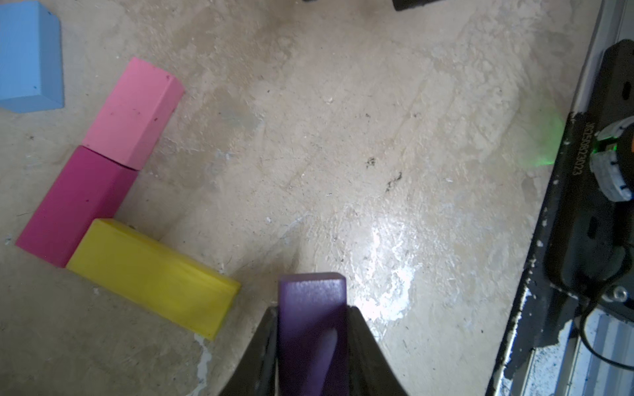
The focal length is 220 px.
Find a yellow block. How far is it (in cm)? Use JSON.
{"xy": [151, 274], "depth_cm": 12.5}
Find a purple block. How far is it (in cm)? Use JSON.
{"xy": [310, 291], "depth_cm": 9.2}
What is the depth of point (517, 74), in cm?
18.1
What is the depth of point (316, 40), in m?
0.168
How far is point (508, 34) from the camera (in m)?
0.184
